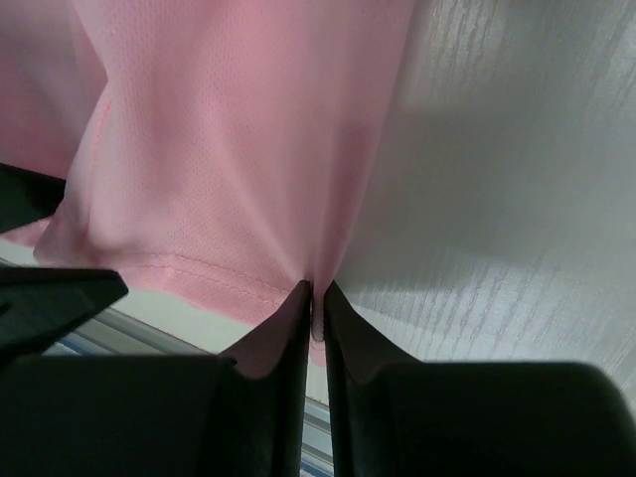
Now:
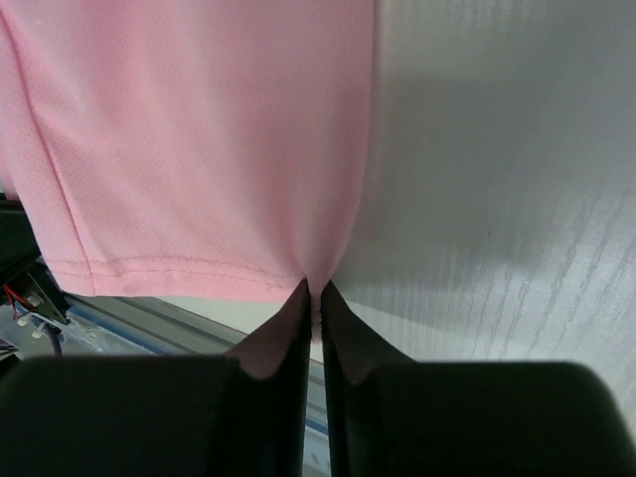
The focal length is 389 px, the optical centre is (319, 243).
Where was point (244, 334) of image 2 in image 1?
[208, 353]
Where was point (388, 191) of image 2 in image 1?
[371, 242]
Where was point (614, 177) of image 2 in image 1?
[546, 255]
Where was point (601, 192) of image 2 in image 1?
[537, 265]
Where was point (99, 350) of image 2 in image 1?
hidden
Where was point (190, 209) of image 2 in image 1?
[184, 232]
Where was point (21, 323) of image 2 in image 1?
out of view
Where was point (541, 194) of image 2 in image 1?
[493, 261]
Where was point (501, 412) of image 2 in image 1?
on the gripper
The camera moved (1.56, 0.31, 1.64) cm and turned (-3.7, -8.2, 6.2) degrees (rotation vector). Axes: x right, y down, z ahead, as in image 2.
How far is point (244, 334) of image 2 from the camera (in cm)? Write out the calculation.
Match in image 1: (208, 353)
Lens distortion: small
Without the rotation = (208, 353) rotated by (3.7, 8.2, -6.2) degrees = (278, 332)
Disparity in x = 278 − 244 = 34 px
Pixels from centre = 278 − 319 = -41 px
Depth = (focal length × move right − pixels from centre × move ahead) ÷ disparity = (389 × 1.56 − (-41) × 1.64) ÷ 34 = (606.84 − (-67.24)) ÷ 34 = 674.08 ÷ 34 = 19.8 cm
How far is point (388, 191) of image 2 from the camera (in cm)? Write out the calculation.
Match in image 1: (371, 242)
Lens distortion: small
Without the rotation = (371, 242) rotated by (3.7, 8.2, -6.2) degrees = (427, 208)
Disparity in x = 427 − 388 = 39 px
Pixels from centre = 427 − 319 = 108 px
Depth = (focal length × move right − pixels from centre × move ahead) ÷ disparity = (389 × 1.56 − 108 × 1.64) ÷ 39 = (606.84 − 177.12) ÷ 39 = 429.72 ÷ 39 = 11.0 cm
